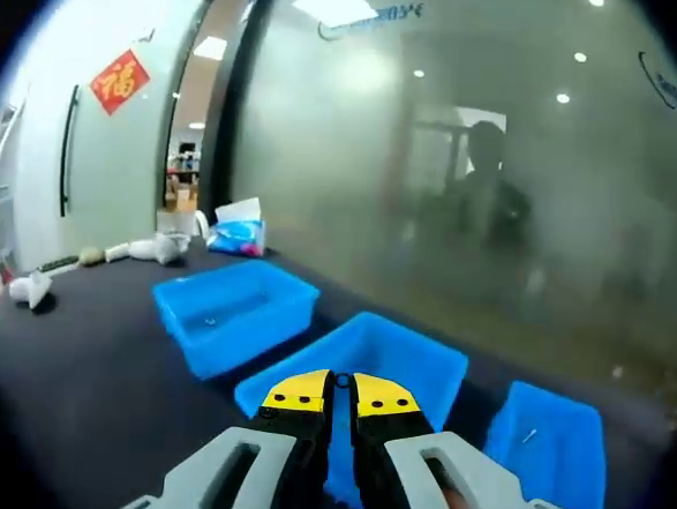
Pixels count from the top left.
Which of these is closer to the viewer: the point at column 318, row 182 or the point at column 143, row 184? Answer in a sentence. The point at column 318, row 182 is closer.
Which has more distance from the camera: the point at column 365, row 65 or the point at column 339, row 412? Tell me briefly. The point at column 365, row 65, by depth.
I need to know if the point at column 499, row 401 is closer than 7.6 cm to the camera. no
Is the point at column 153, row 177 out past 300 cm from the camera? no
